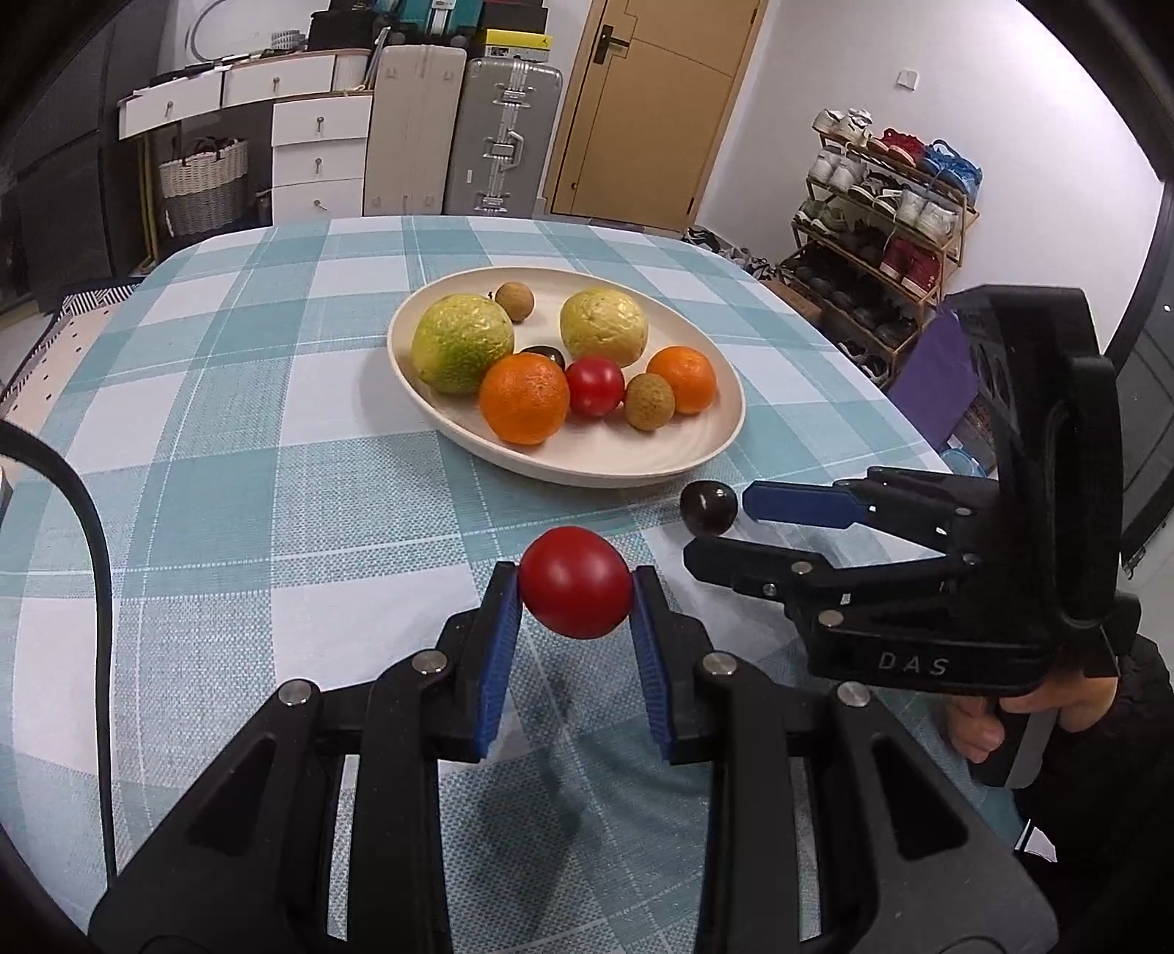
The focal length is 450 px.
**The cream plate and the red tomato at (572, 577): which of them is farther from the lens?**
The cream plate.

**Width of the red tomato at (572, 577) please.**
About 3.1 cm.

